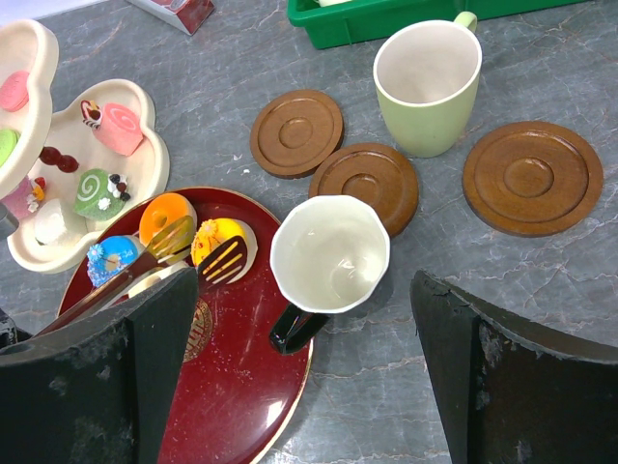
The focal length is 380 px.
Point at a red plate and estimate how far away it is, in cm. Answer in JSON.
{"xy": [238, 391], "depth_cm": 35.6}
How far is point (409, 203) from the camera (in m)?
0.355
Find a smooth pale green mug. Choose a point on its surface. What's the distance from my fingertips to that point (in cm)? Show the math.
Where the fingertips would meet: pixel (301, 278), depth ≈ 14.9 cm
Smooth pale green mug: pixel (428, 65), depth ≈ 33.6 cm
Ahead = object depth − fingertip depth = 33.6 − 14.9 = 18.7 cm
Right of the fingertips ≈ 11.0 cm
Down from the fingertips ≈ -16.8 cm
Straight-line distance = √(ahead² + right² + down²) = √(18.7² + 11.0² + (-16.8)²) = 27.4 cm
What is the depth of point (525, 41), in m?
0.384
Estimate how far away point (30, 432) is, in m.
0.062
